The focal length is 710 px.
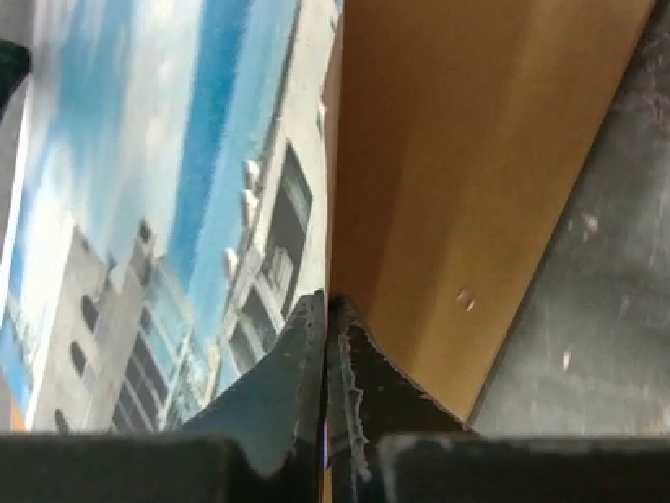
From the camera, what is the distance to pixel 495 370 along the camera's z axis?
17.6cm

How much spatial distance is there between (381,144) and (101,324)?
0.209 m

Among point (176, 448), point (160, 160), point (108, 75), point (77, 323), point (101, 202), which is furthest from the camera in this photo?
point (77, 323)

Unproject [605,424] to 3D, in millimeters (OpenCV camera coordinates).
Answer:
(60, 38, 156)

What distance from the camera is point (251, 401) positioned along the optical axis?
8.9 centimetres

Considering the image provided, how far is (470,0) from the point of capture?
0.541 feet

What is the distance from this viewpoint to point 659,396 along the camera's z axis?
146 mm

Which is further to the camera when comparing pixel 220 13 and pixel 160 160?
pixel 160 160

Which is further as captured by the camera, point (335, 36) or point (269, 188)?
point (269, 188)

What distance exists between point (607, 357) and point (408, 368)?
59mm

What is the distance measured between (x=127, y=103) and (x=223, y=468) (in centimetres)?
28.5

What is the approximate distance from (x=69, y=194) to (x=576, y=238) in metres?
0.277

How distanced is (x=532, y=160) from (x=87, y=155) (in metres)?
0.241

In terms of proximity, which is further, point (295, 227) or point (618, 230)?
point (295, 227)

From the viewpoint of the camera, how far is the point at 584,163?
150 mm

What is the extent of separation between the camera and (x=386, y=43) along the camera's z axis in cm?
18.6

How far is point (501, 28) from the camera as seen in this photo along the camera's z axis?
16.0 centimetres

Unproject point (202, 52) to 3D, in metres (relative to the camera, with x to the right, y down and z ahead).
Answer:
(-0.047, -0.071, 0.249)

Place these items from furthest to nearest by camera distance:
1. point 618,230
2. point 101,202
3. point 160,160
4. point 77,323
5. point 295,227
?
point 77,323
point 101,202
point 160,160
point 295,227
point 618,230

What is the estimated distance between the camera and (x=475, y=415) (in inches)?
7.22

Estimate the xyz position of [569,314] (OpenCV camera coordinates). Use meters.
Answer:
(0.053, 0.014, 0.159)

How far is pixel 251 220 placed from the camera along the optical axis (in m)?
0.240

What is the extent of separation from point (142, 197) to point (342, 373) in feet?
0.720
